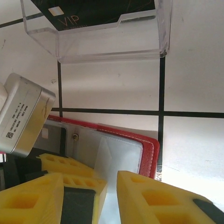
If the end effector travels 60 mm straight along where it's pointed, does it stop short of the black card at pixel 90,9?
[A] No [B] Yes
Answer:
B
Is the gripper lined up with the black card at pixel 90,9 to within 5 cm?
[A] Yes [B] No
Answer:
B
